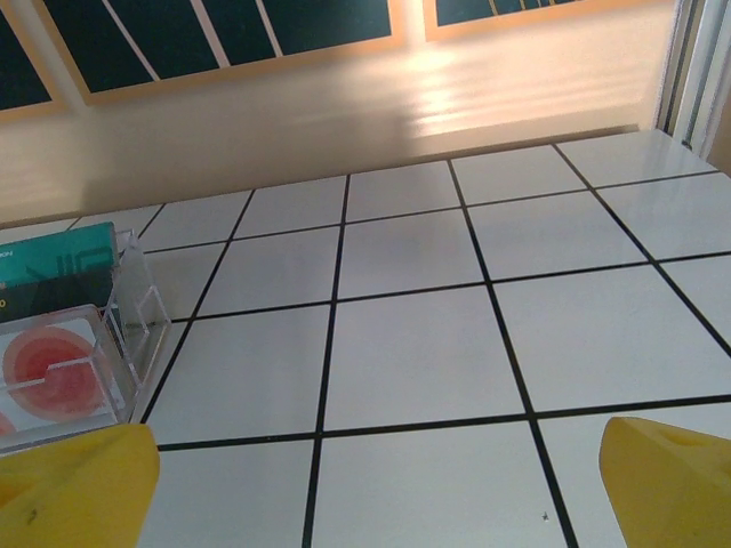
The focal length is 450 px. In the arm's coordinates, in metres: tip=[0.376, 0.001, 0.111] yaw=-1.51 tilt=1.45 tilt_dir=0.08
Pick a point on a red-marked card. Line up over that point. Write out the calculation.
Red-marked card: pixel (51, 372)
Spot straight below the gripper: below the image
Gap right in the image ≈ -0.172 m
Gap up in the image ≈ 0.103 m
Image right, in the arm's axes = (cos(yaw), sin(yaw)) = (cos(-1.51), sin(-1.51)) = (0.061, -0.998)
Image up, in the arm's axes = (-sin(yaw), cos(yaw)) = (0.998, 0.061)
Move = gap right × image right + gap up × image up = -0.172 × (0.061, -0.998) + 0.103 × (0.998, 0.061) = (0.092, 0.178) m
Target = tip + move = (0.376, 0.001) + (0.092, 0.178) = (0.468, 0.179) m
Distance to move = √(0.092² + 0.178²) = 0.200 m
Lined up to begin with (within 0.02 m)? 0.200 ≥ 0.02, so no
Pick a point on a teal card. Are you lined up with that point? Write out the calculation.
Teal card: pixel (63, 266)
Spot straight below the gripper: below the image
Gap right in the image ≈ -0.199 m
Gap up in the image ≈ 0.177 m
Image right, in the arm's axes = (cos(yaw), sin(yaw)) = (cos(-1.51), sin(-1.51)) = (0.061, -0.998)
Image up, in the arm's axes = (-sin(yaw), cos(yaw)) = (0.998, 0.061)
Move = gap right × image right + gap up × image up = -0.199 × (0.061, -0.998) + 0.177 × (0.998, 0.061) = (0.165, 0.209) m
Target = tip + move = (0.376, 0.001) + (0.165, 0.209) = (0.541, 0.210) m
Distance to move = √(0.165² + 0.209²) = 0.266 m
Lined up (within 0.02 m)? 0.266 ≥ 0.02, so no
